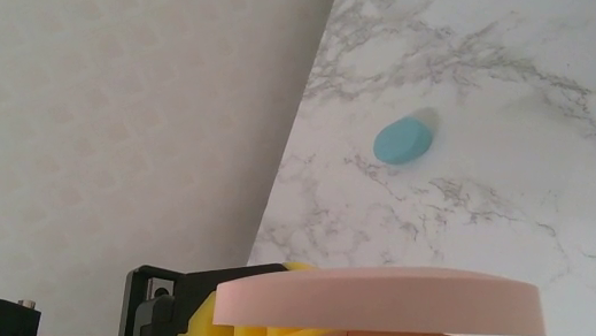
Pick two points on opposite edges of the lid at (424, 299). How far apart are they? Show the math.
Physical size ≈ 5.3 cm
Edges: (217, 294), (539, 303)
Size in the image = √((539 − 217)² + (303 − 294)²) = 322 px
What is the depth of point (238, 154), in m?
0.720
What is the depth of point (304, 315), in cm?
6.7
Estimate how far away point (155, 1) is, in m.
0.599
